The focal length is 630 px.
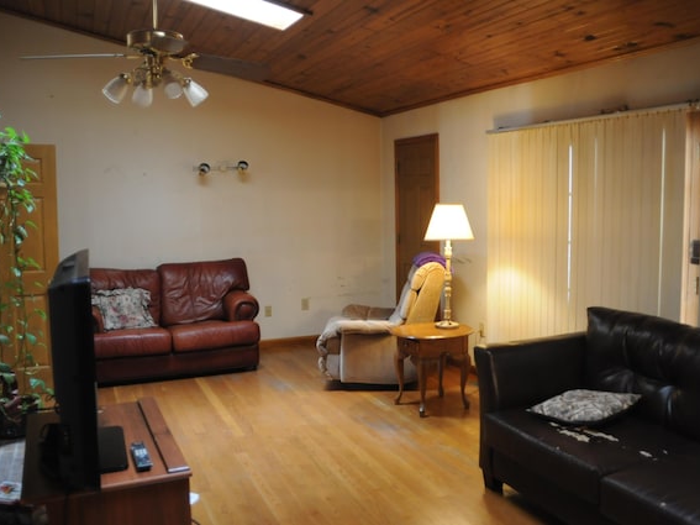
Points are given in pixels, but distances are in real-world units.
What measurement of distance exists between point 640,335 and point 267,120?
4288 mm

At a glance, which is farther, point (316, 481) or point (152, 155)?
point (152, 155)

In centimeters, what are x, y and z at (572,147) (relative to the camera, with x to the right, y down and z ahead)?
(146, -76, 413)

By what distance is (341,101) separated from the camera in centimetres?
640

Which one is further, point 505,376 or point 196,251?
point 196,251

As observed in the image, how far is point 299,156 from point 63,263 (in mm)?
4503

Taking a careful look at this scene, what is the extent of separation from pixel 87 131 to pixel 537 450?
4.69 m

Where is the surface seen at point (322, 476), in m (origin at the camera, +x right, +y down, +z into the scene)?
(-0.15, 1.14, 3.38)

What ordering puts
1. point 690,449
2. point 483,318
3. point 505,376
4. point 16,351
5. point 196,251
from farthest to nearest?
point 196,251 > point 483,318 > point 16,351 > point 505,376 > point 690,449

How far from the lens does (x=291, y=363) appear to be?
18.8 ft

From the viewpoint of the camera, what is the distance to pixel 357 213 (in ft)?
22.1

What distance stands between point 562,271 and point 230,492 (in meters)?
2.55

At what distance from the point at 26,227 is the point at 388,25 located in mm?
2792

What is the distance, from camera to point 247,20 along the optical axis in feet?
14.4

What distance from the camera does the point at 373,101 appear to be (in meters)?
6.16

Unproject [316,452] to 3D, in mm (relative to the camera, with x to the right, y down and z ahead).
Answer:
(-195, 1113, 3699)

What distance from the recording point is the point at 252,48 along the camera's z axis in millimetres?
5037

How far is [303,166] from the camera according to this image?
646 centimetres

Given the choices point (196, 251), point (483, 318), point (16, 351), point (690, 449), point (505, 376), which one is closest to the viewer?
point (690, 449)

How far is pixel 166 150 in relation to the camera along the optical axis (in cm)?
588

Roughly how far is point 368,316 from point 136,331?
6.33 ft

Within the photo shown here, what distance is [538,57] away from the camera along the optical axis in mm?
4043

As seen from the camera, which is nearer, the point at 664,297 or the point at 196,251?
the point at 664,297
